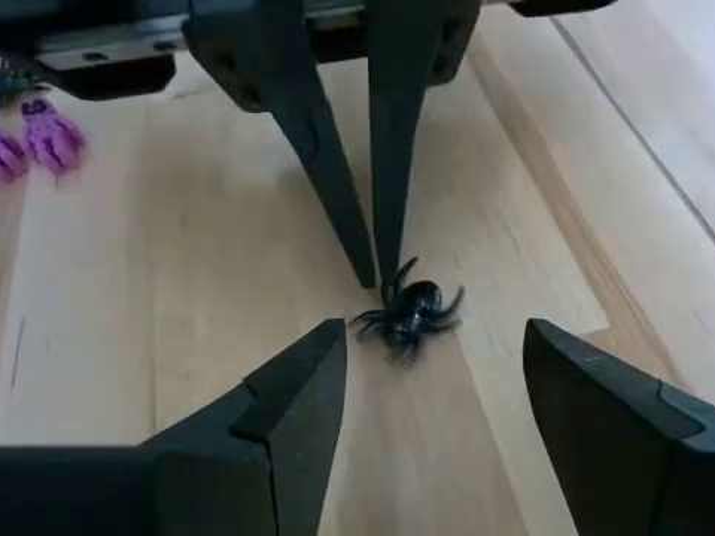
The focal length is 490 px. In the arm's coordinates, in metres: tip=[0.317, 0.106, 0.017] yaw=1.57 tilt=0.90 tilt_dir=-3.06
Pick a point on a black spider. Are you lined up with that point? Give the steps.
Black spider: pixel (407, 316)
Going straight down, the gripper lands at: (447, 386)
Gap right in the image ≈ -0.010 m
Gap up in the image ≈ 0.020 m
Image right, in the arm's axes = (cos(yaw), sin(yaw)) = (cos(1.57), sin(1.57)) = (0.001, 1.000)
Image up, in the arm's axes = (-sin(yaw), cos(yaw)) = (-1.000, 0.001)
Move = gap right * image right + gap up * image up = -0.010 * (0.001, 1.000) + 0.020 * (-1.000, 0.001) = (-0.020, -0.010) m
Target = tip + move = (0.317, 0.106) + (-0.020, -0.010) = (0.297, 0.096) m
Distance to move = sqrt((-0.020)^2 + (-0.010)^2) = 0.022 m
Lined up (within 0.02 m)? 0.022 >= 0.02, so no
